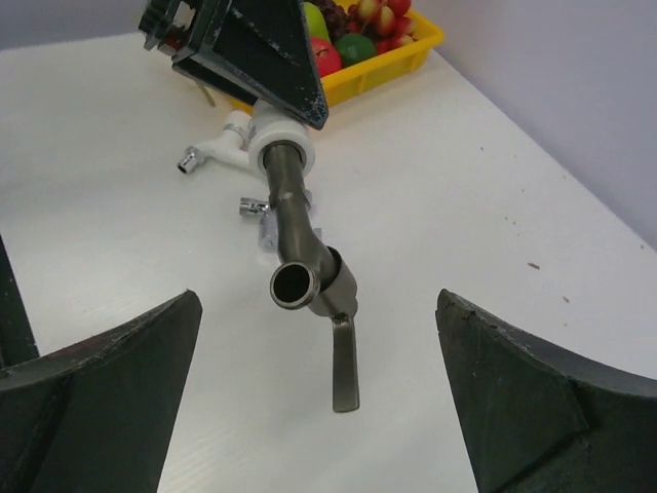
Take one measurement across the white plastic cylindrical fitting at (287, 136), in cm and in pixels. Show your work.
True span ≈ 3.2 cm
Edges: (249, 140), (309, 134)
Apparent span = √((309 - 249)² + (140 - 134)²) = 60 px
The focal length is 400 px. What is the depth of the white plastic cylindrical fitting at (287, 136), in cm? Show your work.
Distance = focal length × true span / apparent span = 400 × 3.2 / 60 = 21.3 cm
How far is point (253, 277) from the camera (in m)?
0.41
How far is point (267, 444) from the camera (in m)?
0.33
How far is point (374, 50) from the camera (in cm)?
58.1
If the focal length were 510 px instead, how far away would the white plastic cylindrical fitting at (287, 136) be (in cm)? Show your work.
Distance = focal length × true span / apparent span = 510 × 3.2 / 60 = 27.2 cm
